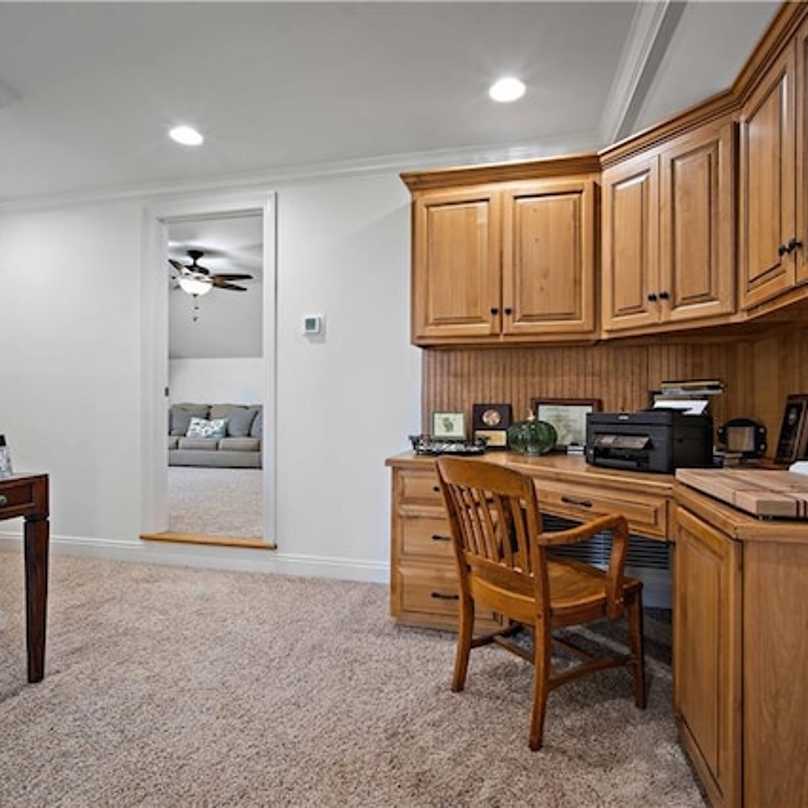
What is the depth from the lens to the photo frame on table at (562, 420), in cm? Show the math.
Edges: (531, 410), (600, 410)
Physical span across the line of sight ≈ 36.9 cm
Span in the image = 600 − 531 = 69 px
Focal length ≈ 550 px
Distance from the camera = focal length × physical span ÷ span in the image = 550 × 36.9 ÷ 69 = 294.1 cm
